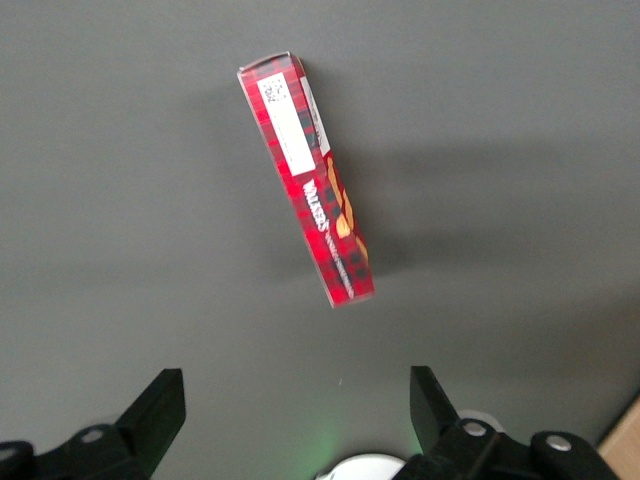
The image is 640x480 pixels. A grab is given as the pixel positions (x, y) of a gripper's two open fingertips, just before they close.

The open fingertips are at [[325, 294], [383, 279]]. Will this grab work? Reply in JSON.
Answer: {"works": false, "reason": "off_balance"}

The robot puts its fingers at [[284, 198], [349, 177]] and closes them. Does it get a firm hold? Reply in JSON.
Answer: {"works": true}

